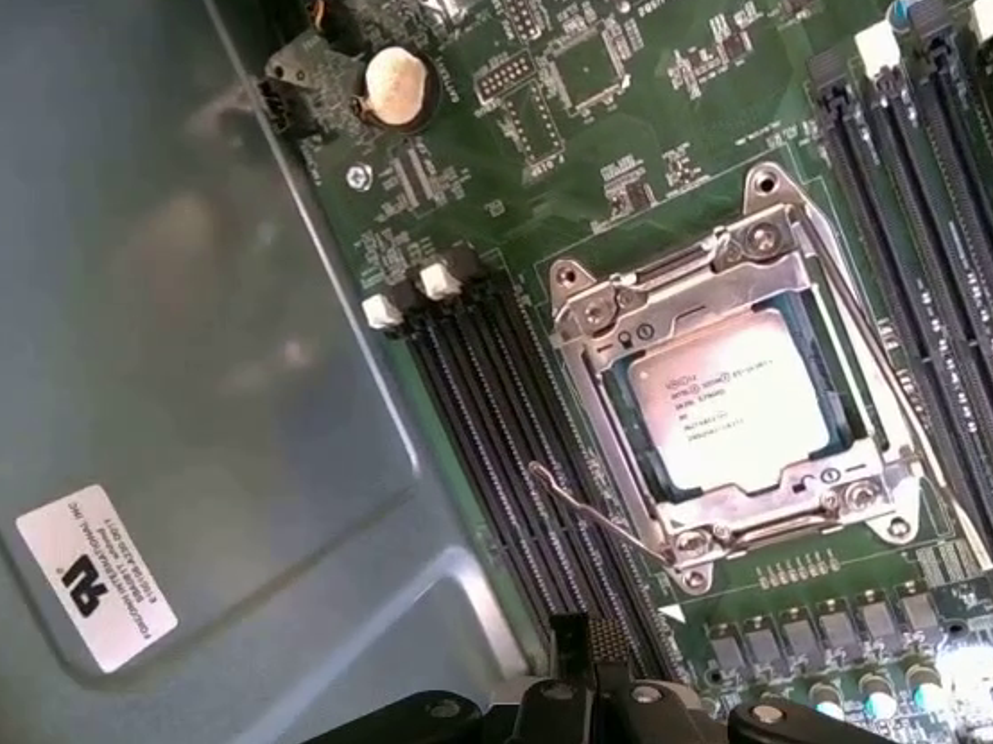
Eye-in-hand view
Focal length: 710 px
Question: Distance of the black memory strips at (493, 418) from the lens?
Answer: 208 mm

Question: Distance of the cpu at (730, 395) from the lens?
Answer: 180 mm

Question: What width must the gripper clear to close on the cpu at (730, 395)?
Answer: 43 mm

